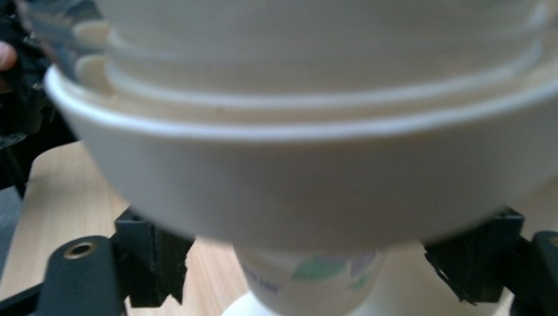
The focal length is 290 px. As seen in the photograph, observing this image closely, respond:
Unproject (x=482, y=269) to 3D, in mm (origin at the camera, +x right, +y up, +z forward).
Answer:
(48, -26, 67)

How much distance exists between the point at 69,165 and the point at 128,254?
1.205ft

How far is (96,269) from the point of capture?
2.21 inches

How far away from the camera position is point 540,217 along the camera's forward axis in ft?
0.798

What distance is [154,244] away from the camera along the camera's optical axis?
0.216 feet

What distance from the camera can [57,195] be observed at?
308 millimetres

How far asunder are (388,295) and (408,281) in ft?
0.065

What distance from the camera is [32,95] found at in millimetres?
219

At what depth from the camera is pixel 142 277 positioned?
6.7 cm

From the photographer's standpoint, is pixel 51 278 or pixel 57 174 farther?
pixel 57 174

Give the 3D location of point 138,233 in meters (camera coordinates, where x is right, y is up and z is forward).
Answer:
(-0.032, -0.017, 0.065)

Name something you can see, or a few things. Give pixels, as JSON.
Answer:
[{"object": "lowest cup", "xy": [309, 277]}]

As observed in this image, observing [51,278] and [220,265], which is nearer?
[51,278]

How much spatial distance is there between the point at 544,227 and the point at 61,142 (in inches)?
21.80

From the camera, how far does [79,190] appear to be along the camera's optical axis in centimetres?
31.4

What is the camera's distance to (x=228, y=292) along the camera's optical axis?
0.682 feet

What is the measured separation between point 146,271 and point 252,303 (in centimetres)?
14.1
